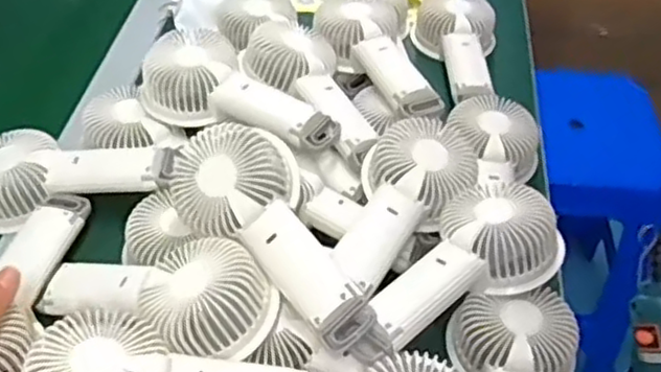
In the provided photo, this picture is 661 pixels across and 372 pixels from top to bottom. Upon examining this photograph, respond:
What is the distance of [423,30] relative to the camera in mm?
747

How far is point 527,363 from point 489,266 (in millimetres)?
67

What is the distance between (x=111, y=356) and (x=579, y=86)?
2.945 ft

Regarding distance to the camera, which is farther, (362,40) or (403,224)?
(362,40)

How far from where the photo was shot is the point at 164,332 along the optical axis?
1.405 ft

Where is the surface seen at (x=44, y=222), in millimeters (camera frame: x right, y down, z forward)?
(-213, 27, 528)

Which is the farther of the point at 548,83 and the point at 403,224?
the point at 548,83

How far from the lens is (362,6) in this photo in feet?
2.135

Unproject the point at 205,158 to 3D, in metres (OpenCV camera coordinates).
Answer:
(-0.085, -0.019, 0.485)

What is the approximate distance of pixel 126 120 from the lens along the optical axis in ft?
1.941

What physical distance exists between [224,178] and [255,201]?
1.04 inches

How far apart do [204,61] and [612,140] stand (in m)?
0.725

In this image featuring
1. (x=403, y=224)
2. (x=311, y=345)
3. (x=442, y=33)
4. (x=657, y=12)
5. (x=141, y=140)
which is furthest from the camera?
(x=657, y=12)

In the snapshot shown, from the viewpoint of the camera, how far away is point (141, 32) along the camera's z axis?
76.1 cm

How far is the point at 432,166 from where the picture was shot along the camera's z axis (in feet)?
1.719

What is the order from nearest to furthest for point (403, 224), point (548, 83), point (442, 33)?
point (403, 224) → point (442, 33) → point (548, 83)

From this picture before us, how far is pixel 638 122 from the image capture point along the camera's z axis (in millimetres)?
1077

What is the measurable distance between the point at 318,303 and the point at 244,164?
4.25 inches

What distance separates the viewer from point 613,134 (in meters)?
1.078

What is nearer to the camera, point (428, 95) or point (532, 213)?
point (532, 213)

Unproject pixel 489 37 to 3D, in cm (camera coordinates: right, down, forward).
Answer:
(16.3, -15.2, 72.1)

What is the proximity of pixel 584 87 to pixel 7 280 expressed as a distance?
2.954ft

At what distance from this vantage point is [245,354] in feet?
1.437
